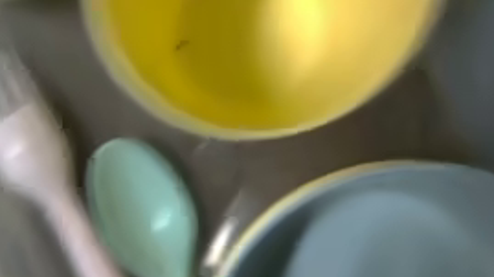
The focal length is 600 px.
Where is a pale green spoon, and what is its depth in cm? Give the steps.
Location: (136, 193)
Edge pixels: (127, 269), (195, 223)
Size in the image = sqrt((195 - 127)^2 + (269 - 223)^2) = 82 px
Physical size: about 3.1 cm
Distance from the camera = focal length * physical size / size in the image = 600 * 3.1 / 82 = 22.7 cm
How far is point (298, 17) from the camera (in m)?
0.201
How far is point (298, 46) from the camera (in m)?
0.203
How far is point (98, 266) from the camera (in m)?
0.224
